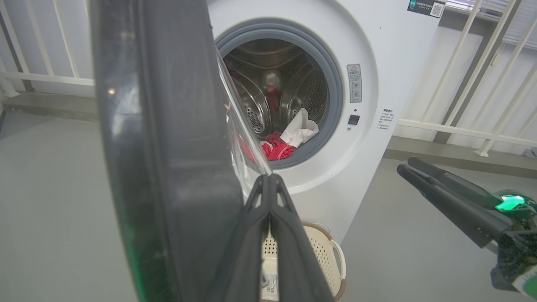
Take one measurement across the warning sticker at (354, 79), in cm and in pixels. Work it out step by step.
True span ≈ 8.0 cm
Endpoints: (353, 64), (357, 101)
Span in the image = √((357 − 353)² + (101 − 64)²) = 37 px
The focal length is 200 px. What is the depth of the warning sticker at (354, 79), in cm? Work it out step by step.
Distance from the camera = focal length × true span / span in the image = 200 × 8.0 / 37 = 43.2 cm
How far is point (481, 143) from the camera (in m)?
1.431
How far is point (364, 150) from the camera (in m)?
0.498
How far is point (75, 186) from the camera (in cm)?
83.1
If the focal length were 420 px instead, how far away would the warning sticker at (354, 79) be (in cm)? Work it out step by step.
Distance from the camera = focal length × true span / span in the image = 420 × 8.0 / 37 = 90.8 cm
